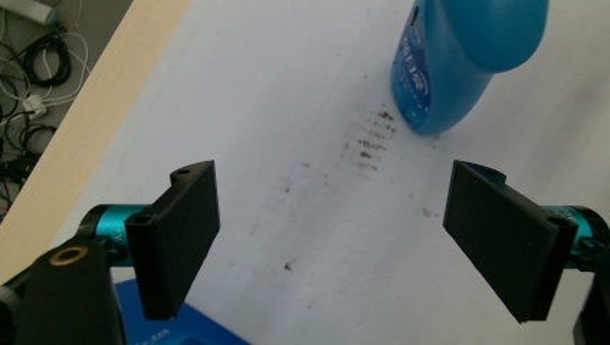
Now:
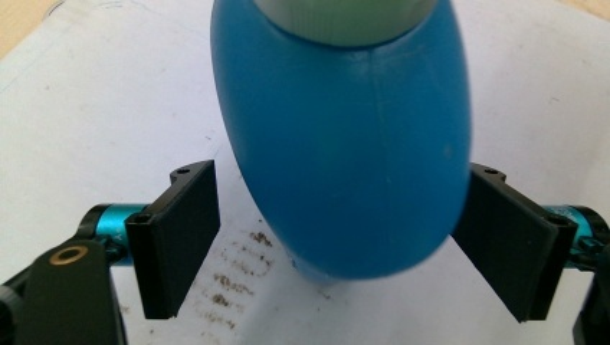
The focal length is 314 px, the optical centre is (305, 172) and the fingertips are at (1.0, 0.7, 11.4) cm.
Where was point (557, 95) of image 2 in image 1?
out of view
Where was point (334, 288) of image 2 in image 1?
[440, 140]
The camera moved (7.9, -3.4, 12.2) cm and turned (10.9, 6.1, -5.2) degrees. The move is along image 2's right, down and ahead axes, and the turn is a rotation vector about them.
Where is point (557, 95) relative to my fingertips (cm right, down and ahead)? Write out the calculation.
In image 1: out of view, so can't triangulate
Depth by eye ≈ 24.9 cm
Right of the camera ≈ 20.3 cm
Down from the camera ≈ -6.2 cm
From the fingertips = (right, down, depth) - fingertips = (20.3, -6.2, 24.9) - (1.0, 0.7, 11.4) = (19.3, -6.9, 13.5) cm
Between the fingers? no
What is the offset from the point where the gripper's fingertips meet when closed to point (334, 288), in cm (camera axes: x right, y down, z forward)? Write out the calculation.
In image 1: (440, 140)
Lens distortion: small
Corrected for the turn = (440, 140) rotated by (-10.9, -6.1, 5.2) degrees = (402, 210)
Shift in y = 210 - 288 = -78 px
Pixels from centre = 210 - 172 = 38 px
Depth = (focal length × move down - pixels from centre × move ahead) / shift = (314 × (-3.4) - 38 × 12.2) / (-78) = (-1067.6 - 463.6) / (-78) = -1531.2 / (-78) = 19.6 cm
Right of the camera = (x - centre x) × depth / focal length = (334 - 305) × 19.6 / 314 = 1.8 cm
Down from the camera = (y - centre y) × depth / focal length = (288 - 172) × 19.6 / 314 = 7.2 cm
From the fingertips = (right, down, depth) - fingertips = (1.8, 7.2, 19.6) - (1.0, 0.7, 11.4) = (0.8, 6.5, 8.2) cm
Between the fingers? no
